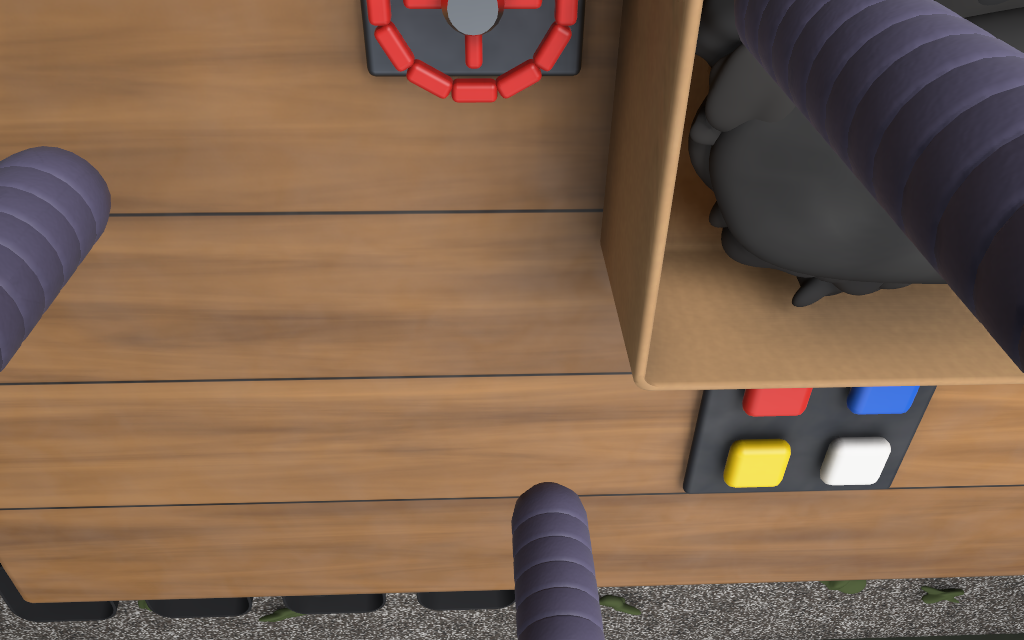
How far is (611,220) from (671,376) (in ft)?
0.352

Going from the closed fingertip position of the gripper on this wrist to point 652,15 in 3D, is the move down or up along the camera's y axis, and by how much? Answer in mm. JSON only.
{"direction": "up", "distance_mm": 125}

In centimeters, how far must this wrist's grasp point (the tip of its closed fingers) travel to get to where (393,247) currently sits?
37.8

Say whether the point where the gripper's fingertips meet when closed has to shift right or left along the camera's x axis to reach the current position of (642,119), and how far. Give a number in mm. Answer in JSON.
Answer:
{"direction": "right", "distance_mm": 71}

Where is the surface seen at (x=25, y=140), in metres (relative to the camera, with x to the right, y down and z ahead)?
(-0.286, -0.105, 0.456)

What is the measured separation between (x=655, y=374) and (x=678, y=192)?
0.135 m

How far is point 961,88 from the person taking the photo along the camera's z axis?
0.063 m

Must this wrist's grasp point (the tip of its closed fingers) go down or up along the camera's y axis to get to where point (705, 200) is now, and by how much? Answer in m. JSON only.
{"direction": "up", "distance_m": 0.064}

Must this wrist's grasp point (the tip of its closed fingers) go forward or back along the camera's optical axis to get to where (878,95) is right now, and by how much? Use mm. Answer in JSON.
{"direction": "back", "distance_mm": 70}

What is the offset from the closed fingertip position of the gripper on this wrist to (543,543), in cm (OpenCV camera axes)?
(1.5, 5.7, 1.8)

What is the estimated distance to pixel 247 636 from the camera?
7.147 feet

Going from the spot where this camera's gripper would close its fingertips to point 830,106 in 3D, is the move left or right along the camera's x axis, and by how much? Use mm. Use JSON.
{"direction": "right", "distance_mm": 41}

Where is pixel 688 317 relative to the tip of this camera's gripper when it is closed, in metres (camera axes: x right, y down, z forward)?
(0.111, 0.010, 0.309)

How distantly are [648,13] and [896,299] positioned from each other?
23.9cm

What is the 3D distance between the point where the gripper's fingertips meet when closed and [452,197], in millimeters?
356

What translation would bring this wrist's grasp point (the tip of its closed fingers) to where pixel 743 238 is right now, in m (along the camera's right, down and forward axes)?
(0.127, -0.031, 0.255)

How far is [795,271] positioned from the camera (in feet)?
1.338

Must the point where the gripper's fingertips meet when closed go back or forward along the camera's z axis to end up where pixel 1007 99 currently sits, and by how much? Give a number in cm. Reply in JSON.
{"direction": "back", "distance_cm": 8.1}

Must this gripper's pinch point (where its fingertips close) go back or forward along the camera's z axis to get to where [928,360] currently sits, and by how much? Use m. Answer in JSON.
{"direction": "forward", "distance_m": 0.281}

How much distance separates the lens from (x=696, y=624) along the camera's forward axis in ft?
7.321
